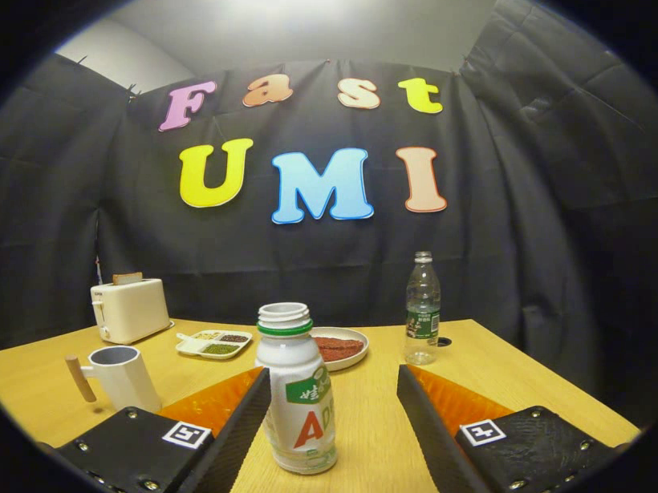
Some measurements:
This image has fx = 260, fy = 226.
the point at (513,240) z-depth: 76.9 centimeters
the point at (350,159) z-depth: 90.9 centimeters
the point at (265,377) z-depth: 13.2 centimeters
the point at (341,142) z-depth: 92.0 centimeters
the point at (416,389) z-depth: 10.8 centimeters
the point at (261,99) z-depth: 95.6 centimeters
